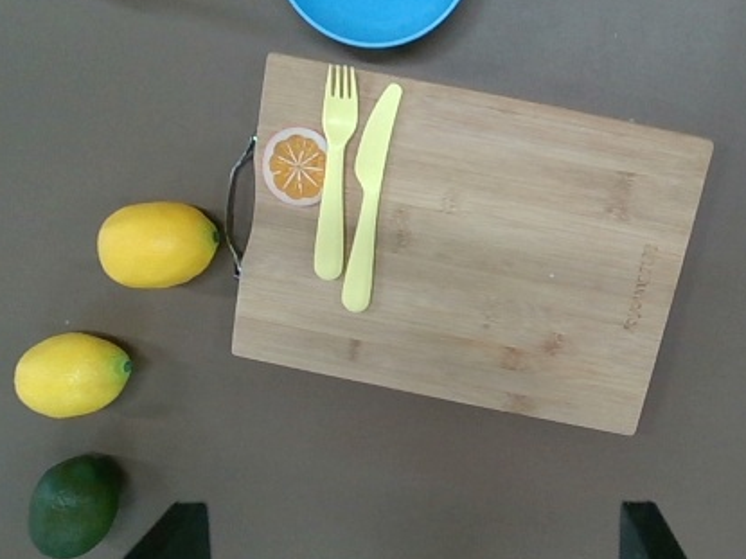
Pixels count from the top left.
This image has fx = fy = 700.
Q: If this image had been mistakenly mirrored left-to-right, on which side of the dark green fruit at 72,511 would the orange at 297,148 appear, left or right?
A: Left.
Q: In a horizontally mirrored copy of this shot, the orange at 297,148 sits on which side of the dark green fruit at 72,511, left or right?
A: Left.
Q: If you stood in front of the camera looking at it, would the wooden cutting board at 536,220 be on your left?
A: Yes.
